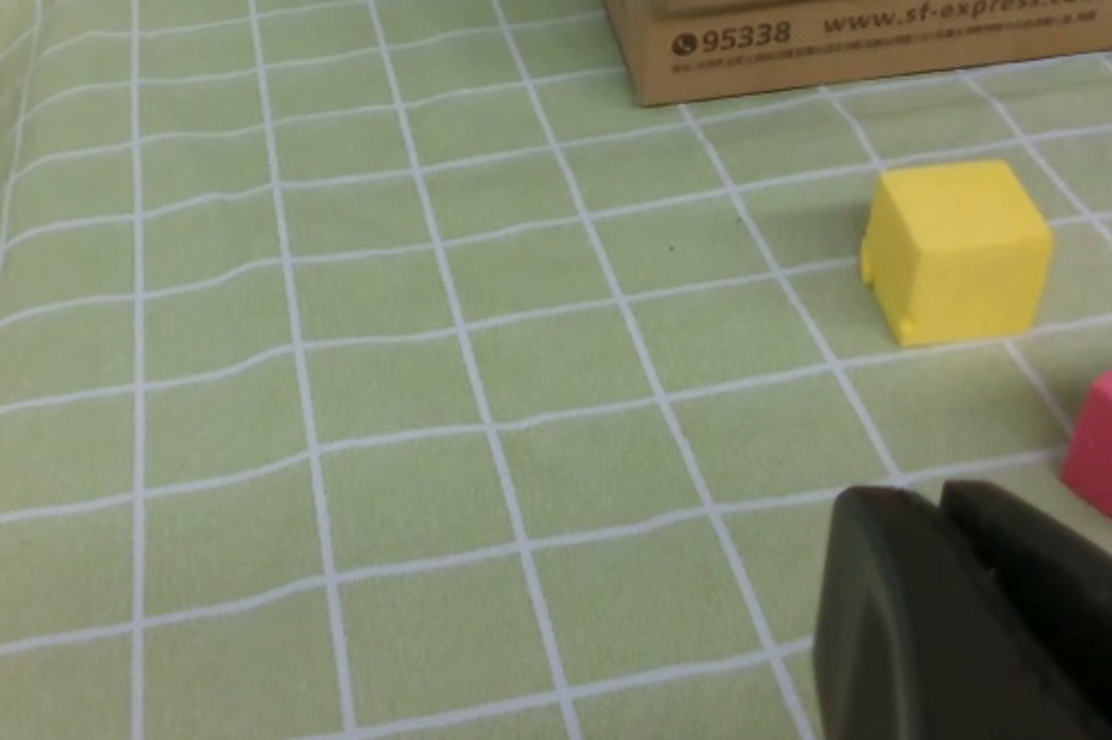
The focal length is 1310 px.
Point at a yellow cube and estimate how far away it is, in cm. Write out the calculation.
Location: (956, 250)
Opposite edges: (861, 262), (1054, 240)
Apparent size = sqrt((1054 - 861)^2 + (262 - 240)^2) = 194 px
Real size: about 5.1 cm
Distance from the camera = focal length * real size / apparent size = 1310 * 5.1 / 194 = 34.4 cm
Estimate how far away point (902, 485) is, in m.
0.324
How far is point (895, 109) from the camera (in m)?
0.440
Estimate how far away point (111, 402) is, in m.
0.368
